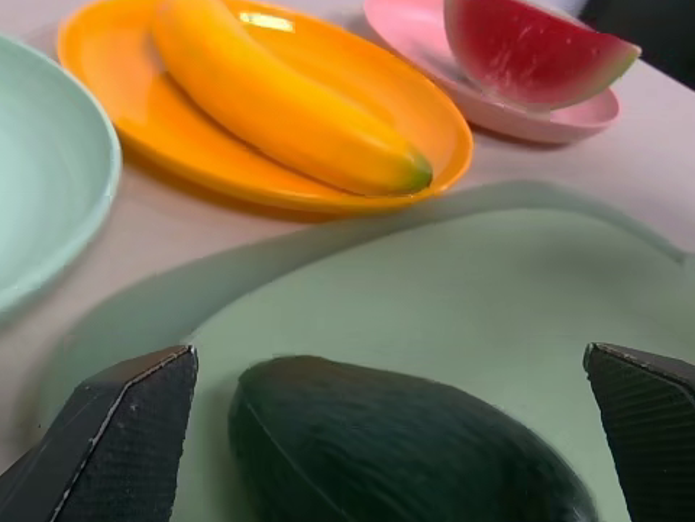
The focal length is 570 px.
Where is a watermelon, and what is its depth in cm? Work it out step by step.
Pixel: (536, 58)
Edge pixels: (445, 22), (605, 86)
Apparent size = sqrt((605 - 445)^2 + (86 - 22)^2) = 172 px
Physical size ≈ 11.3 cm
Distance from the camera = focal length * physical size / apparent size = 570 * 11.3 / 172 = 37.4 cm
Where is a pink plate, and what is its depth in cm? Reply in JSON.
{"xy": [404, 18], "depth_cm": 43.1}
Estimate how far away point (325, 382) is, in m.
0.123
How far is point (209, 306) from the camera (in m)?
0.178
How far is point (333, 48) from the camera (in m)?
0.349
